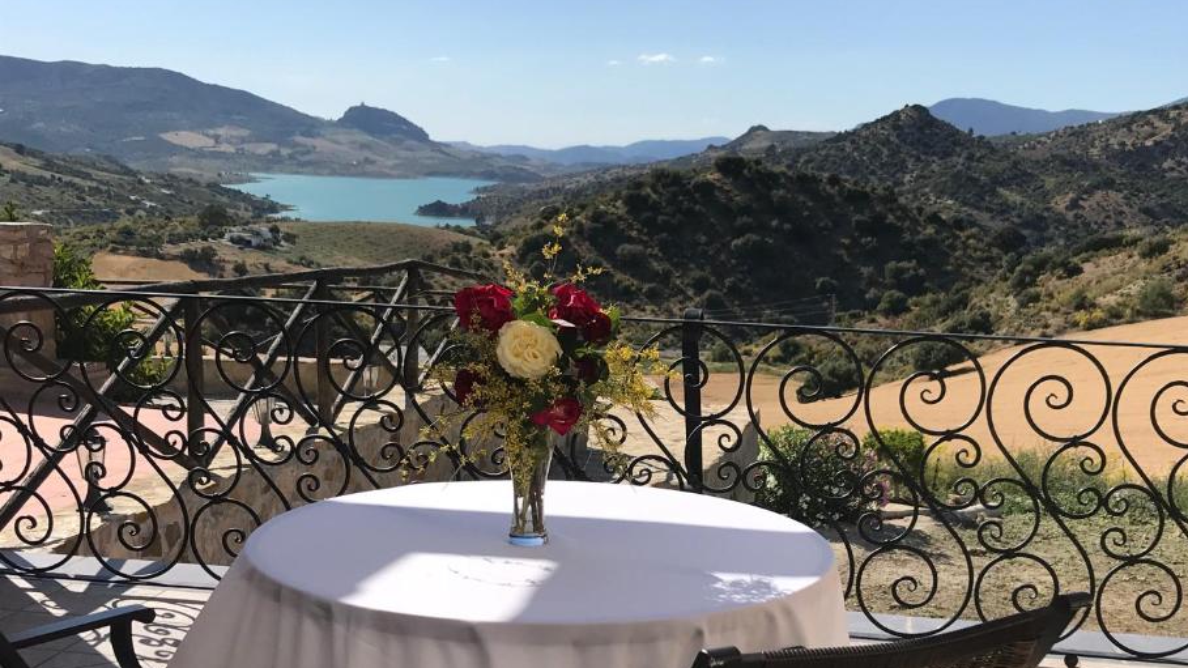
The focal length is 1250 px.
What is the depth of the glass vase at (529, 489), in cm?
245.5
